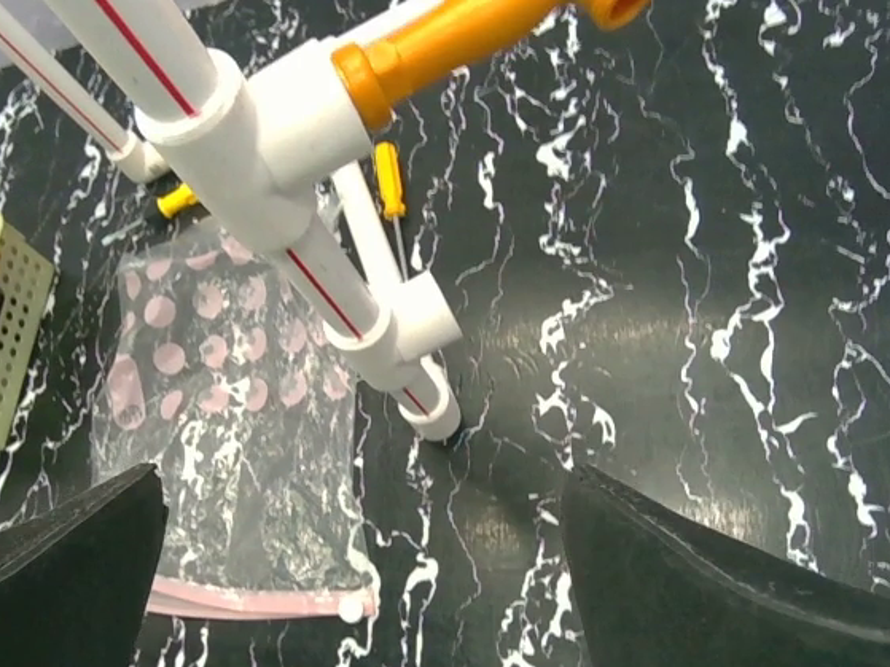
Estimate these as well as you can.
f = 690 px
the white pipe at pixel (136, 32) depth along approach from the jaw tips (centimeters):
9.0
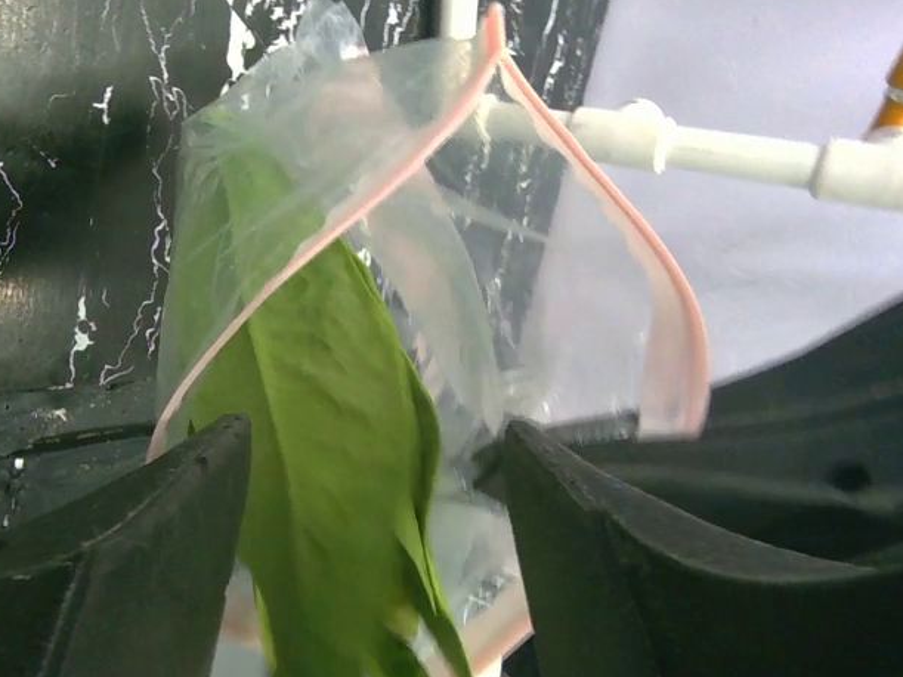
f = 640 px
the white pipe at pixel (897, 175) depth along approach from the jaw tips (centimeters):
20.8
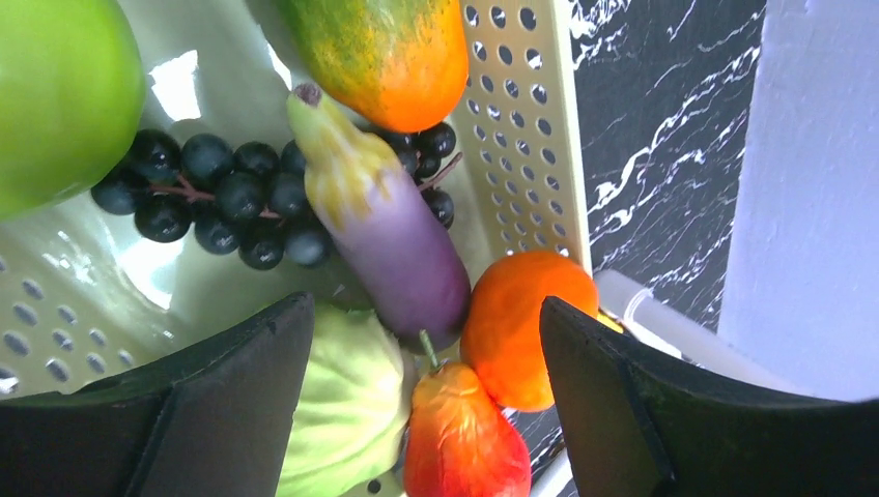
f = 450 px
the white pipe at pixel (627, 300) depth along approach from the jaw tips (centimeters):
12.1
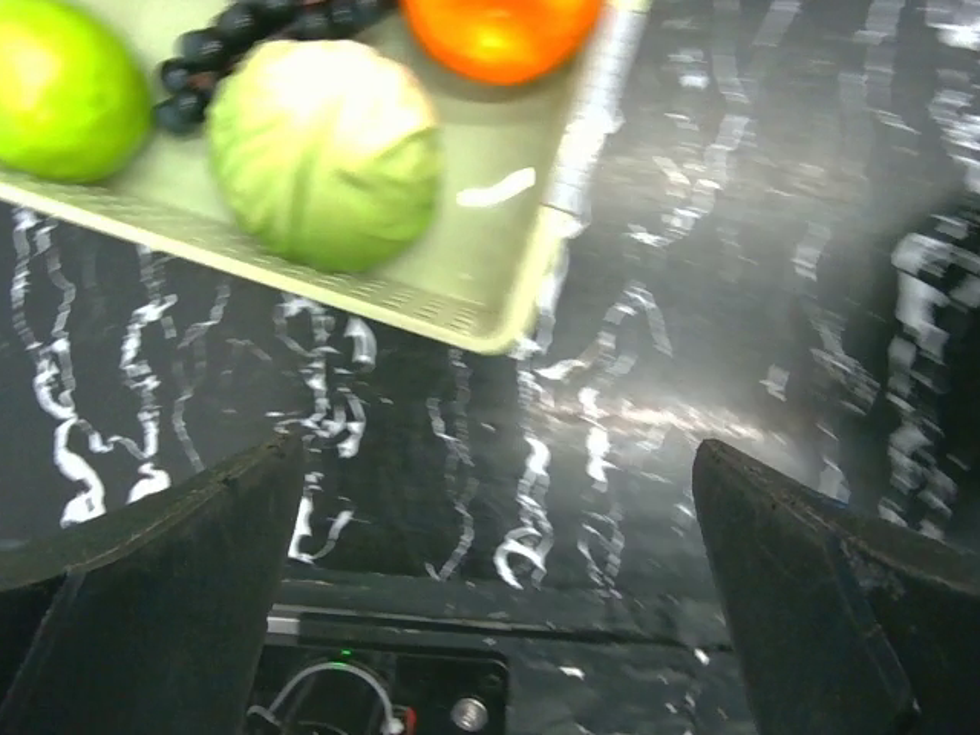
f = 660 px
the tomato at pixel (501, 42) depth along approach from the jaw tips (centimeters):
20.8
